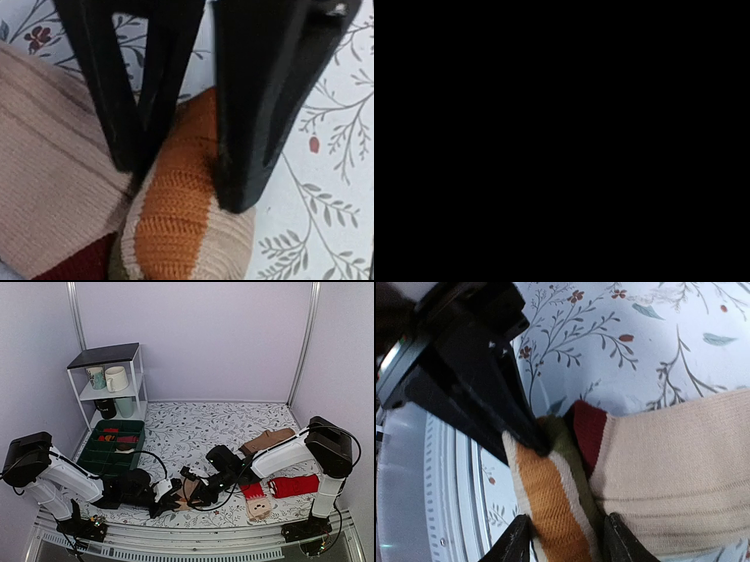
The front-to-back separation from pixel (93, 64) back to the beige sock at (3, 154) is 0.022 m.
The nearer to the camera, of pixel (194, 247) and pixel (64, 237), is pixel (194, 247).
In this photo, of pixel (221, 260) and pixel (369, 225), the one closer to the camera is pixel (221, 260).
Pixel (108, 56) is at a depth of 0.104 m.
Relative to the camera, pixel (301, 95) sits at a depth of 0.100 m.
